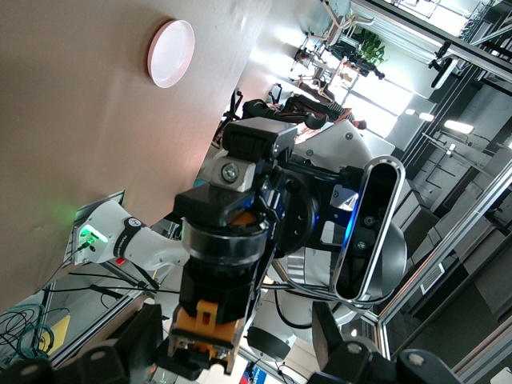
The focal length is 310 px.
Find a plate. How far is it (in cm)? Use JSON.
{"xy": [171, 50], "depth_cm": 83.8}
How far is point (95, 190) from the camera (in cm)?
88.5
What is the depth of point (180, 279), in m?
0.811
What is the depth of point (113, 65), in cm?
69.5
